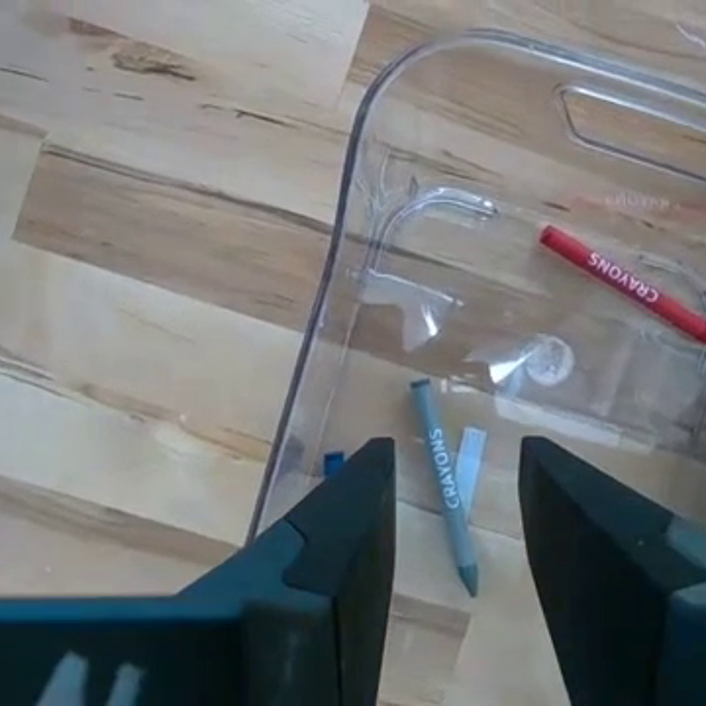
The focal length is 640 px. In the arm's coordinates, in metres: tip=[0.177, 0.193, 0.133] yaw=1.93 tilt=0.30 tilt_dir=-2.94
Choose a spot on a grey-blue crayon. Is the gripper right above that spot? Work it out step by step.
Grey-blue crayon: pixel (422, 393)
Going straight down, the gripper lands at: (415, 380)
Offset right in the picture ≈ 0.003 m
Offset up in the picture ≈ -0.004 m
Picture right, in the arm's axes = (cos(yaw), sin(yaw)) = (cos(1.93), sin(1.93)) = (-0.352, 0.936)
Picture up, in the arm's axes = (-sin(yaw), cos(yaw)) = (-0.936, -0.352)
Move = offset right · picture right + offset up · picture up = 0.003 · (-0.352, 0.936) + (-0.004) · (-0.936, -0.352) = (0.003, 0.004) m
Target = tip + move = (0.177, 0.193) + (0.003, 0.004) = (0.180, 0.197) m
Length of the move = √(0.003² + 0.004²) = 0.005 m
Lined up (within 0.02 m)? 0.005 < 0.02, so yes
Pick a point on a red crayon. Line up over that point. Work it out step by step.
Red crayon: pixel (571, 248)
Going straight down, the gripper lands at: (415, 380)
Offset right in the picture ≈ 0.062 m
Offset up in the picture ≈ 0.054 m
Picture right, in the arm's axes = (cos(yaw), sin(yaw)) = (cos(1.93), sin(1.93)) = (-0.352, 0.936)
Picture up, in the arm's axes = (-sin(yaw), cos(yaw)) = (-0.936, -0.352)
Move = offset right · picture right + offset up · picture up = 0.062 · (-0.352, 0.936) + 0.054 · (-0.936, -0.352) = (-0.072, 0.039) m
Target = tip + move = (0.177, 0.193) + (-0.072, 0.039) = (0.105, 0.232) m
Length of the move = √((-0.072)² + 0.039²) = 0.082 m
Already lined up (within 0.02 m)? 0.082 ≥ 0.02, so no
